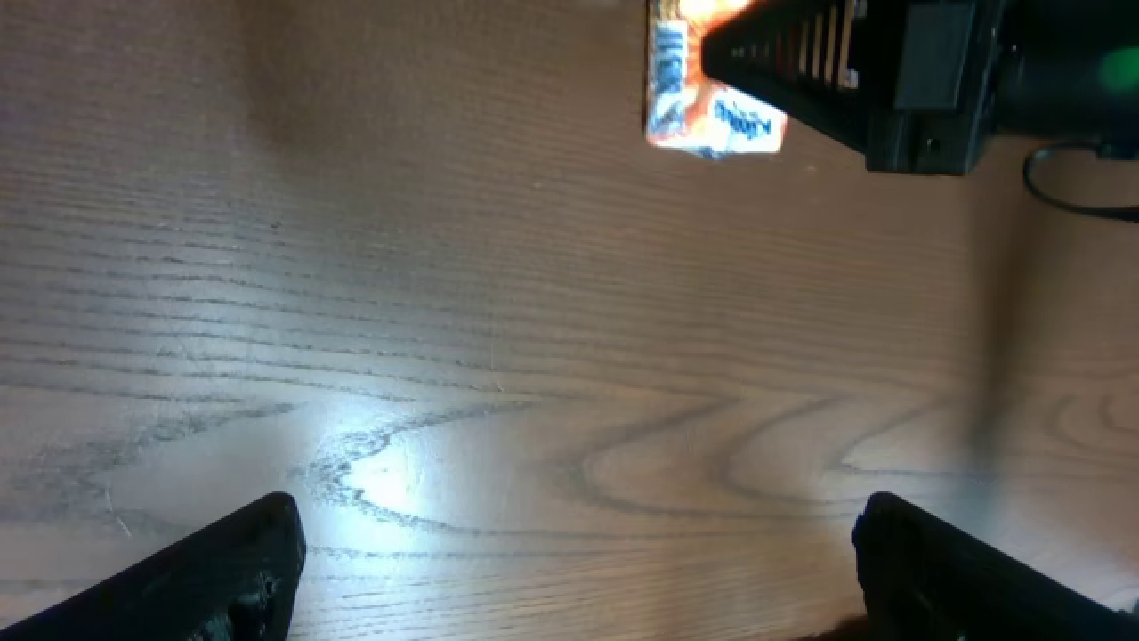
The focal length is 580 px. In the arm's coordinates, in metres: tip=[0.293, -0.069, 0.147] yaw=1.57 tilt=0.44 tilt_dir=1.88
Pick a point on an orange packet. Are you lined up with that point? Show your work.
Orange packet: pixel (705, 118)
Spot straight below the gripper: (409, 287)
Offset right in the picture ≈ 0.124 m
Offset up in the picture ≈ 0.067 m
Picture right, in the arm's axes = (cos(yaw), sin(yaw)) = (cos(1.57), sin(1.57)) = (0.001, 1.000)
Picture up, in the arm's axes = (-sin(yaw), cos(yaw)) = (-1.000, 0.001)
Move = offset right × picture right + offset up × picture up = 0.124 × (0.001, 1.000) + 0.067 × (-1.000, 0.001) = (-0.067, 0.124) m
Goal = tip + move = (0.293, -0.069) + (-0.067, 0.124) = (0.226, 0.055) m
Length of the move = √((-0.067)² + 0.124²) = 0.141 m
Lined up (within 0.02 m)? 0.141 ≥ 0.02, so no
